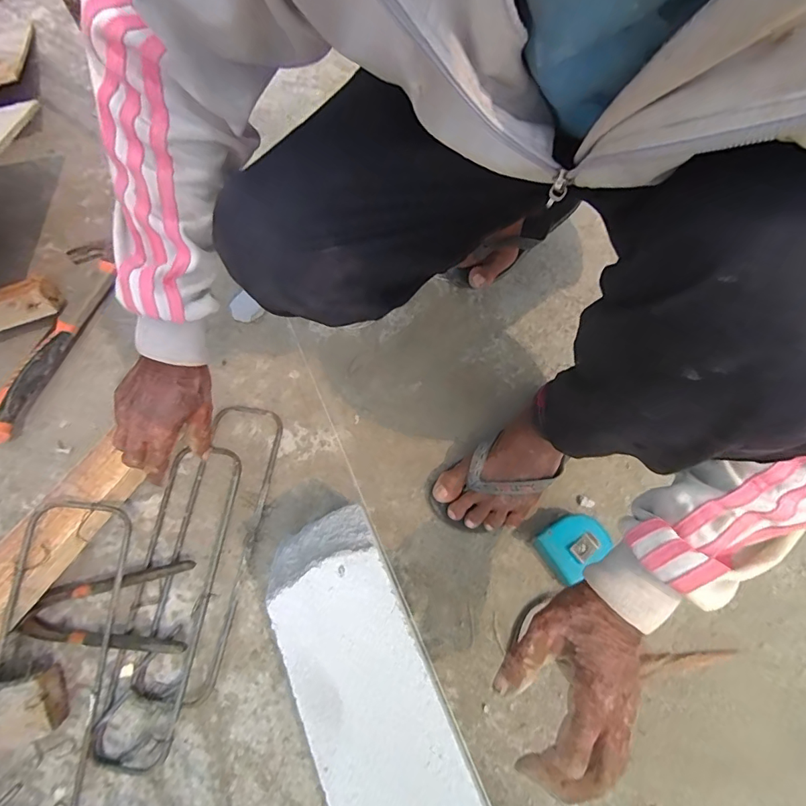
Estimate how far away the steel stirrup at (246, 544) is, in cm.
55.9
